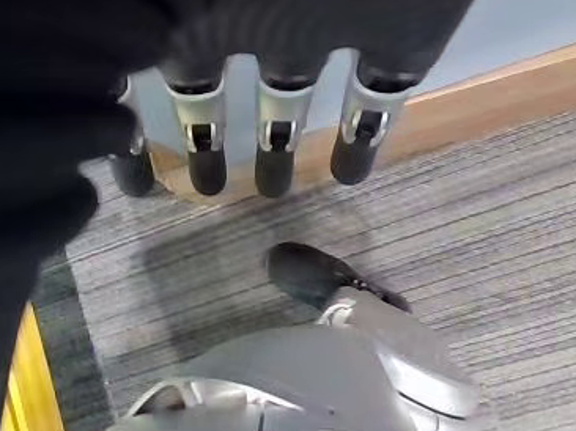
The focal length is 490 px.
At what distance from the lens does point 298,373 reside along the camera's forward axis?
0.686 ft

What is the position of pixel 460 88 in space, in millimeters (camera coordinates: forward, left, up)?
(472, -144, 108)

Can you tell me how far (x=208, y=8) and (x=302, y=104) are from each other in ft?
0.342

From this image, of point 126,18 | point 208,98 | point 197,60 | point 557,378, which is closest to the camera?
point 126,18

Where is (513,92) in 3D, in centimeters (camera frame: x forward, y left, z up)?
(51.4, -20.3, 11.2)

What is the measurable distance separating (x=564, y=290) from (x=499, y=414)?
6.10 inches

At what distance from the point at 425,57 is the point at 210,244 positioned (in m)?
0.499

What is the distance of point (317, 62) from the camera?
132 millimetres

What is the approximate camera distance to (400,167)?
2.087ft

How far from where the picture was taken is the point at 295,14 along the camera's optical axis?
0.325 ft

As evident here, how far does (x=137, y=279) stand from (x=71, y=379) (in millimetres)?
166

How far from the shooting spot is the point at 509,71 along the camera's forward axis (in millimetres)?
468

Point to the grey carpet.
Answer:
(575, 246)

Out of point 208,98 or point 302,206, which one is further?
point 302,206

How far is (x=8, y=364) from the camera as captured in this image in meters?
0.064

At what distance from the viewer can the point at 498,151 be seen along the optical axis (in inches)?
24.64

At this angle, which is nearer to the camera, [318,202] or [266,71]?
[266,71]

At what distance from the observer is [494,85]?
0.486m
